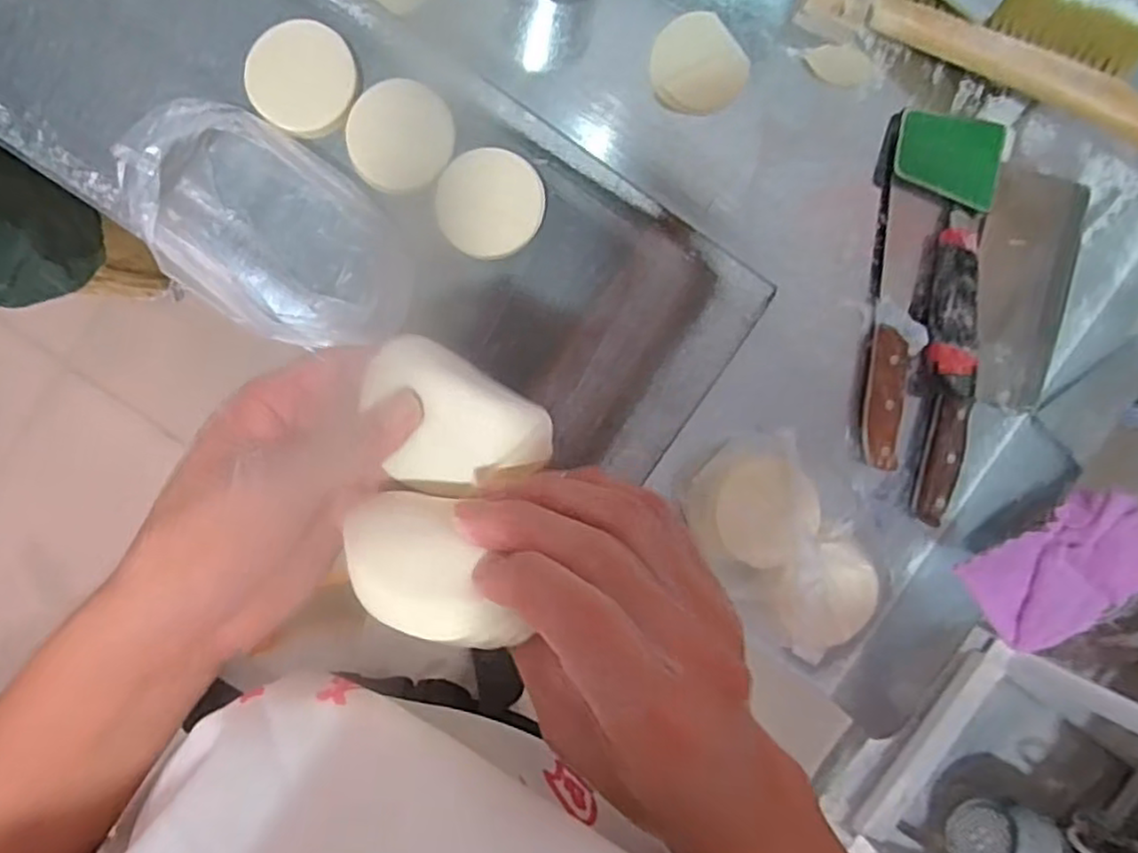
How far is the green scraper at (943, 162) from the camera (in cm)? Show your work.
Opposite edges: (894, 149), (999, 170)
Real size ≈ 9.2 cm
Size in the image = √((999 − 894)² + (170 − 149)²) = 107 px
Focal length ≈ 690 px
Depth = focal length × real size ÷ size in the image = 690 × 9.2 ÷ 107 = 59.3 cm
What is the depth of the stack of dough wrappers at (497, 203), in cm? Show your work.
Opposite edges: (433, 203), (546, 203)
Real size ≈ 9.3 cm
Size in the image = 546 − 433 = 113 px
Depth = focal length × real size ÷ size in the image = 690 × 9.3 ÷ 113 = 56.8 cm
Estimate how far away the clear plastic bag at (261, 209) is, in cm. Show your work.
Opposite edges: (123, 137), (400, 324)
Real size ≈ 26.8 cm
Size in the image = √((400 − 123)² + (324 − 137)²) = 334 px
Depth = focal length × real size ÷ size in the image = 690 × 26.8 ÷ 334 = 55.4 cm
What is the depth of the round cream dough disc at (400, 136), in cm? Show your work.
Opposite edges: (400, 78), (400, 193)
Real size ≈ 9.5 cm
Size in the image = 193 − 78 = 115 px
Depth = focal length × real size ÷ size in the image = 690 × 9.5 ÷ 115 = 57.0 cm
